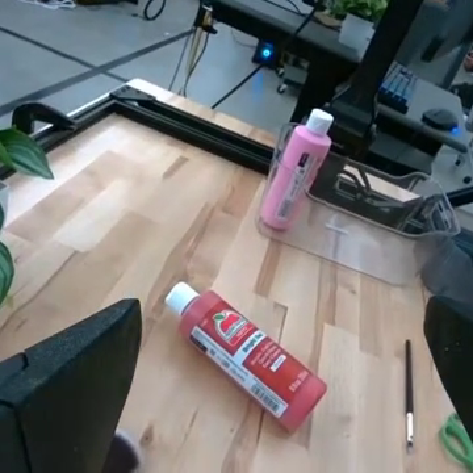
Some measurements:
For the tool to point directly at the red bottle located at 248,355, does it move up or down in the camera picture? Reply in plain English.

Direction: down.

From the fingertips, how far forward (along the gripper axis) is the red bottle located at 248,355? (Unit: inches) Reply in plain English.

8 in.

